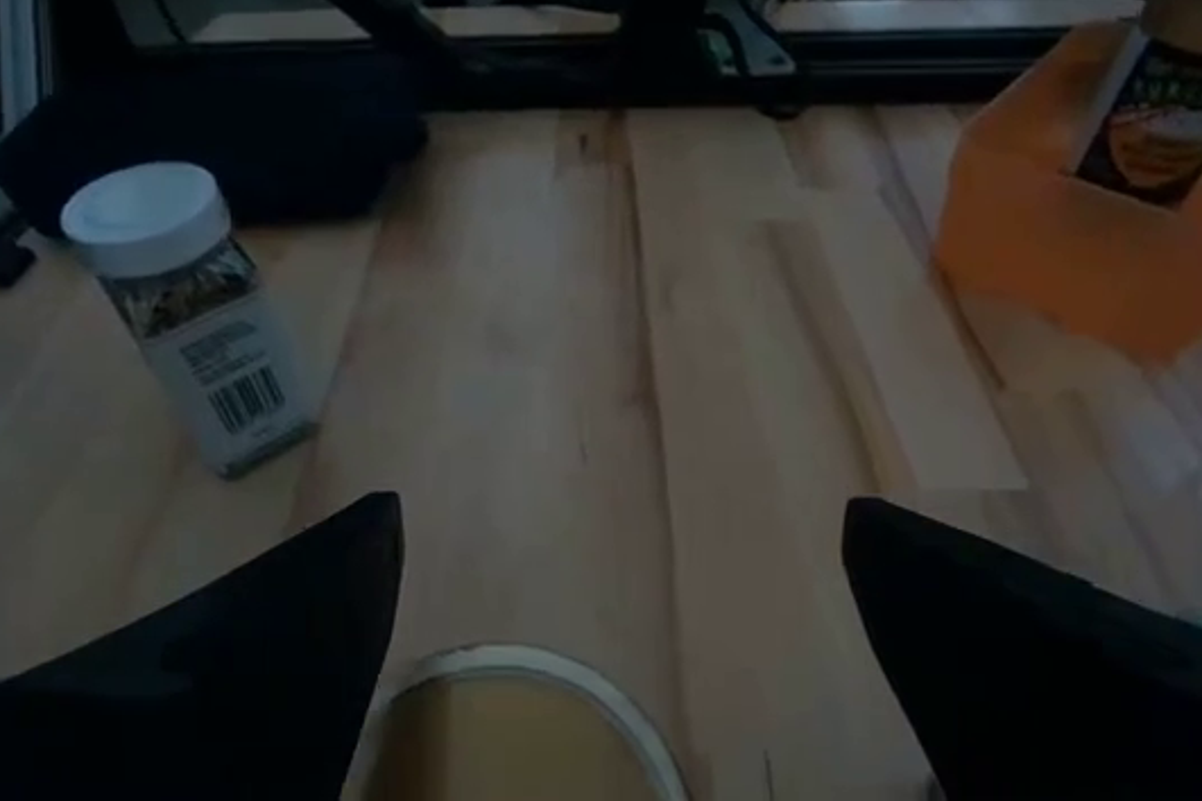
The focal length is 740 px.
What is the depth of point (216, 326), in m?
0.24
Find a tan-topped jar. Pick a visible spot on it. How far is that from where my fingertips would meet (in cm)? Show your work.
Where the fingertips would meet: pixel (636, 524), depth ≈ 10.9 cm
Tan-topped jar: pixel (512, 722), depth ≈ 11.0 cm
Forward = object depth − fingertip depth = 11.0 − 10.9 = 0.1 cm
Right of the fingertips ≈ -1.8 cm
Down from the fingertips ≈ 3.0 cm
Distance = √(forward² + right² + down²) = √(0.1² + (-1.8)² + 3.0²) = 3.5 cm
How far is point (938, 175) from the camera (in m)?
0.42
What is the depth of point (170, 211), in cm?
21.5
